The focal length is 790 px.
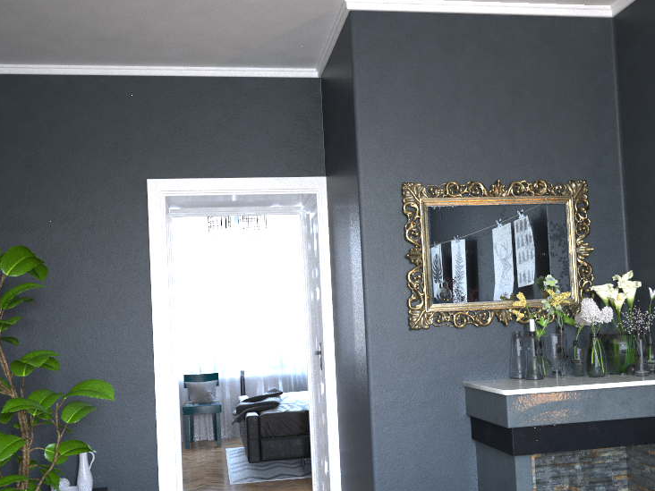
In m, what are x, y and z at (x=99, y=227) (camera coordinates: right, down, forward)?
(-1.42, -0.11, 5.05)

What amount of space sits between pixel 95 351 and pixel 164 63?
6.09 ft

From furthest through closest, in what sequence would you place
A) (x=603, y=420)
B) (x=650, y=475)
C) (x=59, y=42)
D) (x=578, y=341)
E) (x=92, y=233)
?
(x=92, y=233) → (x=59, y=42) → (x=578, y=341) → (x=650, y=475) → (x=603, y=420)

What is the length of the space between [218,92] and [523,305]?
2.45 metres

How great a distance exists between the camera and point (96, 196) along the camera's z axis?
506cm

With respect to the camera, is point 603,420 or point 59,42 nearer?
point 603,420

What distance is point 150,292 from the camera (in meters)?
5.05

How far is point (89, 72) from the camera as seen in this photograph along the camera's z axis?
5127mm

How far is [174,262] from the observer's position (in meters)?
9.55

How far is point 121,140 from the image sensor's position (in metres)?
5.12

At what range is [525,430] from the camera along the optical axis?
3.53 metres

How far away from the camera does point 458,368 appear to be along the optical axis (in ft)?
13.5

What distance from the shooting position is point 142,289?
5.05 m

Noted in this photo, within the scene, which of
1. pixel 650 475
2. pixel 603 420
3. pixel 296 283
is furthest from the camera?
pixel 296 283

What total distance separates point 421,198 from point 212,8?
1.49 meters

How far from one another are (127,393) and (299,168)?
1805 millimetres

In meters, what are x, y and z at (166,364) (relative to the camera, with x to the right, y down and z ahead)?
(-1.00, 0.75, 4.98)

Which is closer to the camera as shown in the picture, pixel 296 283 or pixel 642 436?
pixel 642 436

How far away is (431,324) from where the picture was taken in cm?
410

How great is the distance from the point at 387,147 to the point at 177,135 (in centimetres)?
162

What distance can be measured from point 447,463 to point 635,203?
173 centimetres

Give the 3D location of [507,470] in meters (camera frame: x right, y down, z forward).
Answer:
(0.85, 1.06, 3.64)
